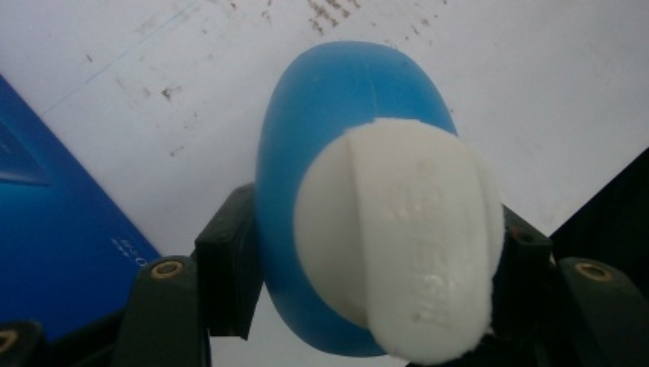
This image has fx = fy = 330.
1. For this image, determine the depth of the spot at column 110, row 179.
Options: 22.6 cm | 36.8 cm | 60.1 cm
22.6 cm
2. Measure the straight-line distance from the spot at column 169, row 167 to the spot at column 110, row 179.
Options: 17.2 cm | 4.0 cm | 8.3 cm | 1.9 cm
4.0 cm
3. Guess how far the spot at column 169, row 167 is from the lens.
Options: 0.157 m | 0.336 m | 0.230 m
0.230 m
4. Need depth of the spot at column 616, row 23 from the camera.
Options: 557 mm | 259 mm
259 mm
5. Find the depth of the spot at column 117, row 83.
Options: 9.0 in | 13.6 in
9.0 in
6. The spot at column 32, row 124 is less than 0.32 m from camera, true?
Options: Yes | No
Yes
